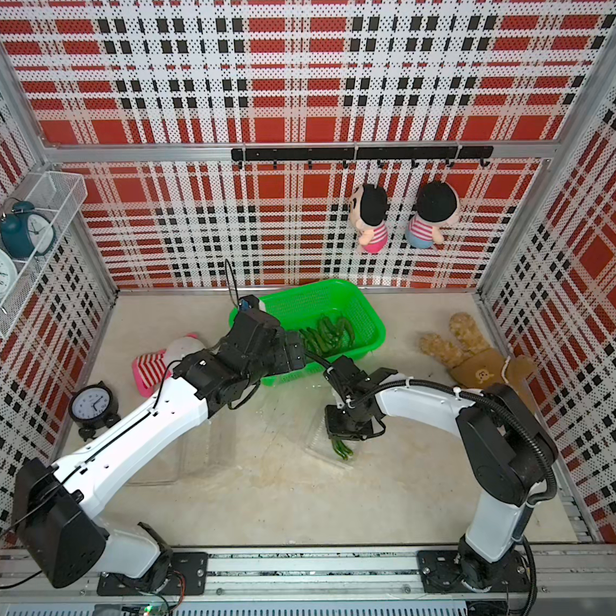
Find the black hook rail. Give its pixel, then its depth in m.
(307, 154), 0.901 m
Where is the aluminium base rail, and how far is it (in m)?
(249, 596), 0.735 m
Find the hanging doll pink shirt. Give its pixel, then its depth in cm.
(369, 204), 93.6 cm
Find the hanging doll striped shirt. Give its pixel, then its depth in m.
(437, 204), 0.940 m
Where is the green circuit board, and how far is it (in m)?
(144, 613), 0.703 m
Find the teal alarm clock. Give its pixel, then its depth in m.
(26, 232), 0.725 m
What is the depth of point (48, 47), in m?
0.77
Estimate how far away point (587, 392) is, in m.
0.87
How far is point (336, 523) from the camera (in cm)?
82.4
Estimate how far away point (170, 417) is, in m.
0.48
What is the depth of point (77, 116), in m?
0.86
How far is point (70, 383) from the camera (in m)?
1.06
